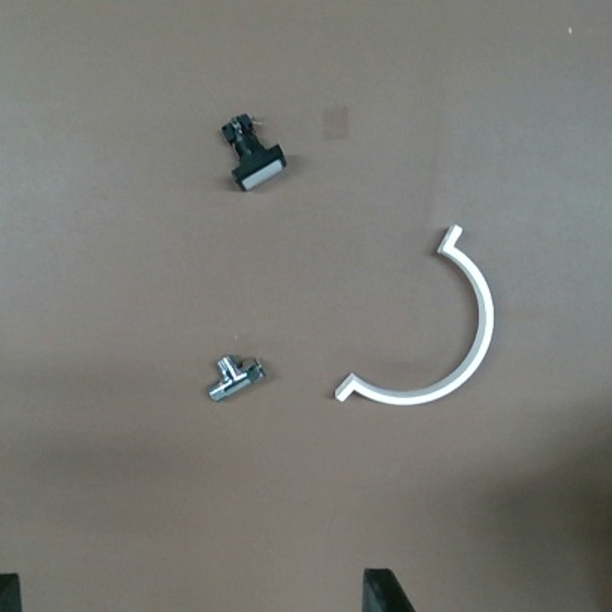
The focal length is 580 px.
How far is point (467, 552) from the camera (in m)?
0.590
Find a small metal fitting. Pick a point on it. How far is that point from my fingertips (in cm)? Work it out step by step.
Where the fingertips would meet: at (195, 584), depth ~ 16.4 cm
Small metal fitting: at (238, 374), depth ~ 57.3 cm
Ahead = object depth - fingertip depth = 57.3 - 16.4 = 40.9 cm
Right of the fingertips ~ 1.7 cm
Down from the fingertips ~ -5.3 cm
Straight-line distance = sqrt(ahead**2 + right**2 + down**2) = sqrt(40.9**2 + 1.7**2 + (-5.3)**2) = 41.3 cm
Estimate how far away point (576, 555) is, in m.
0.576
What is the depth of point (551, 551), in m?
0.579
